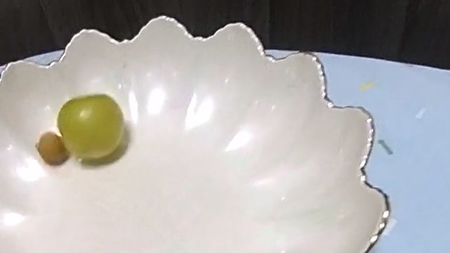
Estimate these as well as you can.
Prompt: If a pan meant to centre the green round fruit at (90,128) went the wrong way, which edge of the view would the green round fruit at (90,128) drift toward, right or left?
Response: Left.

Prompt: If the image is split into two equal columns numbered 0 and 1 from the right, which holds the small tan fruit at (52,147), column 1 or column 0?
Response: Column 1.

